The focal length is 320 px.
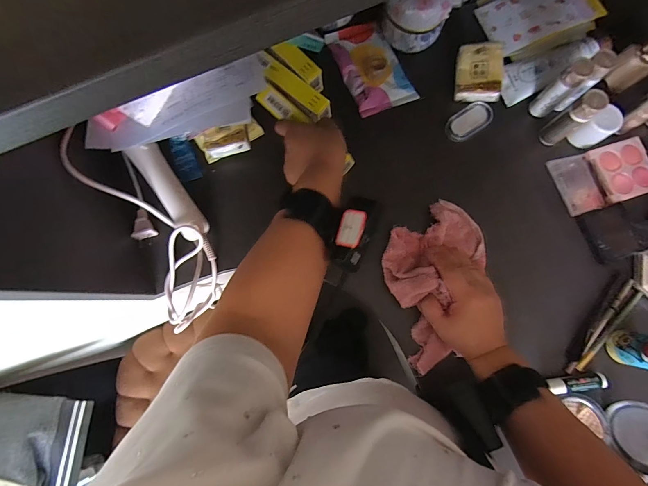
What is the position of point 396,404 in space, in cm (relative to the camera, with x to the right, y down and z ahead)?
(7.5, 16.7, 33.6)

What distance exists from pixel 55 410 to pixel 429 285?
0.59 meters

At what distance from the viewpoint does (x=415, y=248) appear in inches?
16.34

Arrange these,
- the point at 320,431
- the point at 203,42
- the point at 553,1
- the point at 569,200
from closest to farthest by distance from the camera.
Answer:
the point at 203,42, the point at 320,431, the point at 569,200, the point at 553,1

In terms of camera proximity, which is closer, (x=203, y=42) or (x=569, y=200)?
(x=203, y=42)

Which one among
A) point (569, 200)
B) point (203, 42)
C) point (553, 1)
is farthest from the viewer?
point (553, 1)

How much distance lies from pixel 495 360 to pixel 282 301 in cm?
25.1

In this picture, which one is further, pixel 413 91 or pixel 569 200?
pixel 413 91

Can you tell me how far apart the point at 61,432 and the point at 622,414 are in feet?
2.52

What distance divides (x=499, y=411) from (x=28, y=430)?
2.043 ft

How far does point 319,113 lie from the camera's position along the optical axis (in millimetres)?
429

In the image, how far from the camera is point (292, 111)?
0.43m

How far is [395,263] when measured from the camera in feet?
1.35

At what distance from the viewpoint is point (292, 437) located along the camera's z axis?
17.8 centimetres

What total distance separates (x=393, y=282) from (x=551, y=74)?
1.154 ft

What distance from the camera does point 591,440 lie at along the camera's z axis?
292 millimetres

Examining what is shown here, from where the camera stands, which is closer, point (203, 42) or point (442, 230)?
point (203, 42)

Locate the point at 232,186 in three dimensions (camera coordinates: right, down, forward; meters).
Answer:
(-0.126, -0.078, 0.449)

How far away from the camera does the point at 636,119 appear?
41.5cm

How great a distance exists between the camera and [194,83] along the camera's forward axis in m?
0.41

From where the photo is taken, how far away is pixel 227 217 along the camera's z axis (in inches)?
17.59

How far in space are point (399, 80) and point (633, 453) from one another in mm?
539

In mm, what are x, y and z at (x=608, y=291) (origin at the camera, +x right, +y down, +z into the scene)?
(359, 61, 409)
